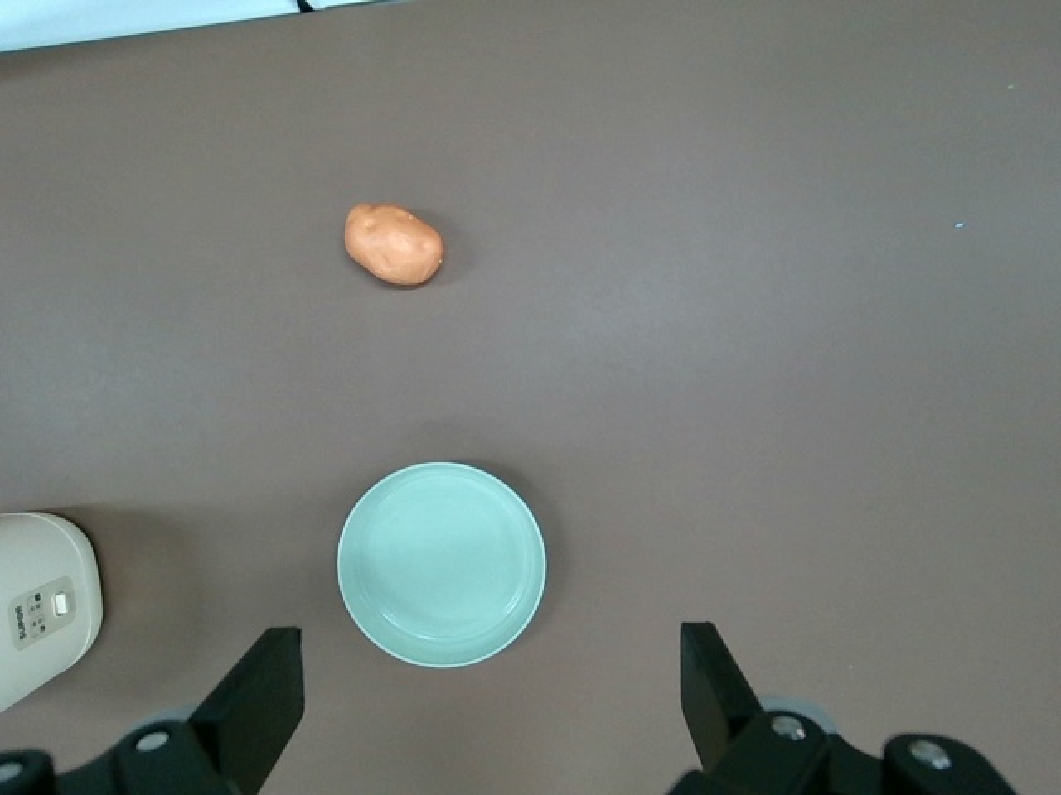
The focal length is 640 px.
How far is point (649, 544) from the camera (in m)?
0.630
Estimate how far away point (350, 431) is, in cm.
62.7
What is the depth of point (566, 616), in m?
0.633
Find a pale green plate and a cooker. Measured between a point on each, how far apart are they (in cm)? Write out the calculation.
Pale green plate: pixel (440, 563), depth: about 62.6 cm
Cooker: pixel (40, 605), depth: about 53.7 cm
Difference across the image: about 32.7 cm
Depth difference = 62.6 - 53.7 = 8.9 cm
Total distance = sqrt(difference across the image^2 + depth difference^2) = sqrt(32.7^2 + 8.9^2) = 33.9 cm
